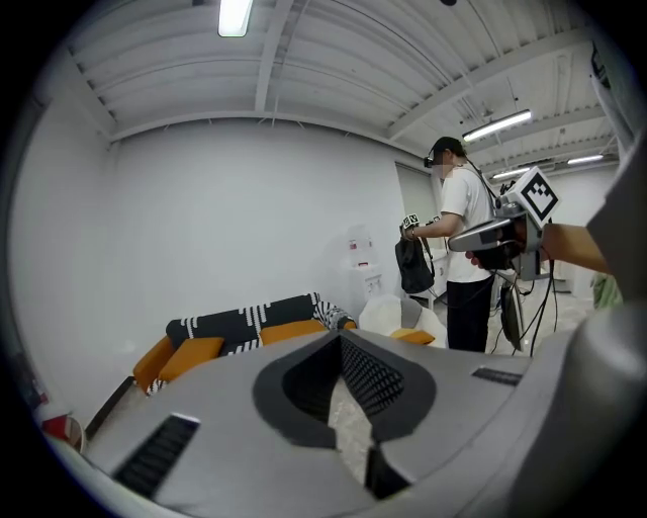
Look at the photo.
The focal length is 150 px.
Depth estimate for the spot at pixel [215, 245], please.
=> 1.20 m.
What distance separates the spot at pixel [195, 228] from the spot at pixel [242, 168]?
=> 0.75 m.
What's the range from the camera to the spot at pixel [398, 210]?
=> 2.29 m.
